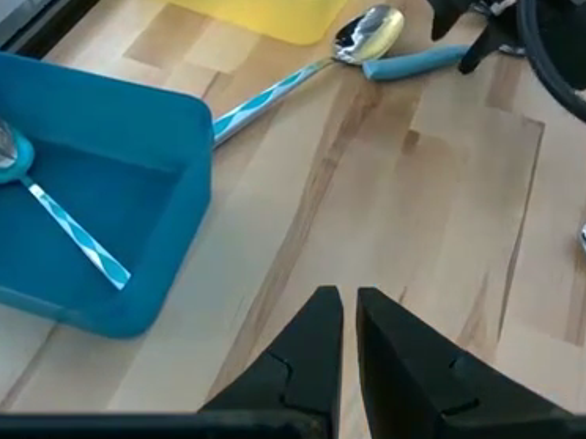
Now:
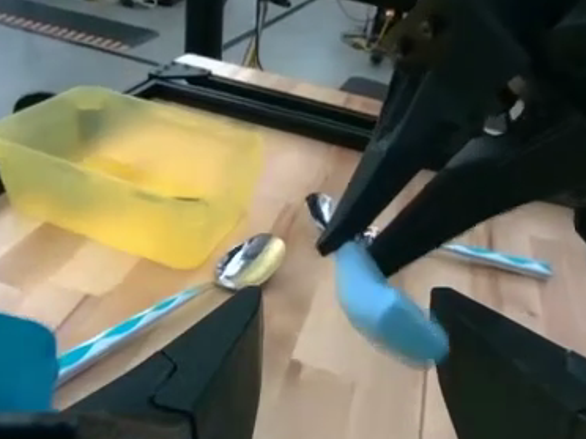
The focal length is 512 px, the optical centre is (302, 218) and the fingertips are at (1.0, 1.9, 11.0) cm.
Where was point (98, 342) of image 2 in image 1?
[237, 113]
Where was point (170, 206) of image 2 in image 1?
out of view
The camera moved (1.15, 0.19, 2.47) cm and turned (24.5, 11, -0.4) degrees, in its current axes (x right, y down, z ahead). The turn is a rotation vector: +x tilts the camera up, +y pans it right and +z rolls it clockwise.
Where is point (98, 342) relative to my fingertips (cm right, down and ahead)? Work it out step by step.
Same point in image 1: (237, 113)
Lens distortion: small
Corrected for the turn = (237, 113) rotated by (-24.5, -11, 0.4) degrees = (131, 336)
Shift in x = 131 − 98 = 33 px
Pixels from centre = 131 − 302 = -171 px
Depth = (focal length × move right − pixels from centre × move ahead) ÷ shift = (512 × 1.15 − (-171) × 2.47) ÷ 33 = (588.8 − (-422.37)) ÷ 33 = 1011.17 ÷ 33 = 30.6 cm
Right of the camera = (x − centre x) × depth ÷ focal length = (98 − 302) × 30.6 ÷ 512 = -12.2 cm
Down from the camera = (y − centre y) × depth ÷ focal length = (342 − 218) × 30.6 ÷ 512 = 7.4 cm
From the fingertips = (right, down, depth) − fingertips = (-12.2, 7.4, 30.6) − (1.0, 1.9, 11.0) = (-13.2, 5.5, 19.6) cm
Would closing now pinch that exact spot? no
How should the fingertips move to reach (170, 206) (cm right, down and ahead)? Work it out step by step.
Same point in image 1: out of view, so can't triangulate
Estimated depth ≈ 34.5 cm
Right of the camera = (x − centre x) × depth ÷ focal length = (170 − 302) × 34.5 ÷ 512 = -8.9 cm
Down from the camera = (y − centre y) × depth ÷ focal length = (206 − 218) × 34.5 ÷ 512 = -0.8 cm
From the fingertips = (right, down, depth) − fingertips = (-8.9, -0.8, 34.5) − (1.0, 1.9, 11.0) = (-9.9, -2.7, 23.5) cm
Would closing now pinch that exact spot? no
